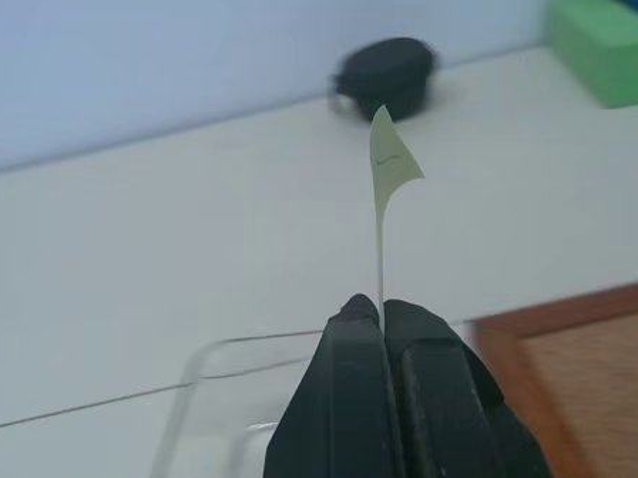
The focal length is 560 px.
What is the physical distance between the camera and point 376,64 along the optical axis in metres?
0.481

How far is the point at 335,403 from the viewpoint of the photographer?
6.5 cm

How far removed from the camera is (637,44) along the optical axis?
0.417 meters

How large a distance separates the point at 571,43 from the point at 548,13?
0.074 meters

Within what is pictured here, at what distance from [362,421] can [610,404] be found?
0.645 feet

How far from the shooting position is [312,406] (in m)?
0.067

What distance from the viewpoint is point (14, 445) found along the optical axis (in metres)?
0.285

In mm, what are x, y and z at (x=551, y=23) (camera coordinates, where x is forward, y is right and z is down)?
(548, 226, -210)

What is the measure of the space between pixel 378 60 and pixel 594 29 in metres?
0.178

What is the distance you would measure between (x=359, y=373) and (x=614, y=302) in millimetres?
236

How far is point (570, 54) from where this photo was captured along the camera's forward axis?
507mm

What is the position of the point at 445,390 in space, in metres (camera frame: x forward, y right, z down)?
(0.067, 0.015, 0.018)

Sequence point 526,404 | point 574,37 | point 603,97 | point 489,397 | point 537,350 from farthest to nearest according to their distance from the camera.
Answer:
point 574,37, point 603,97, point 537,350, point 526,404, point 489,397

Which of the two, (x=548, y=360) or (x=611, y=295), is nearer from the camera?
(x=548, y=360)

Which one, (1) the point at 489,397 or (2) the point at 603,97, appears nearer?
(1) the point at 489,397

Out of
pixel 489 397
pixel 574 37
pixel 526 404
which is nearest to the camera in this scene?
pixel 489 397

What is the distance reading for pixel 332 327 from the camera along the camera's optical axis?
8.4cm

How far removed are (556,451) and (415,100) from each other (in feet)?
1.130

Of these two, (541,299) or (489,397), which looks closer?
(489,397)

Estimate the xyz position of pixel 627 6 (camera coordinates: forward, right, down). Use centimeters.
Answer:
(49.4, 27.1, -20.5)

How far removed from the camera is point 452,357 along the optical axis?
73mm

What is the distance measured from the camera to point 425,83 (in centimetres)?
47.8

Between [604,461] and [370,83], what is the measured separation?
13.80 inches
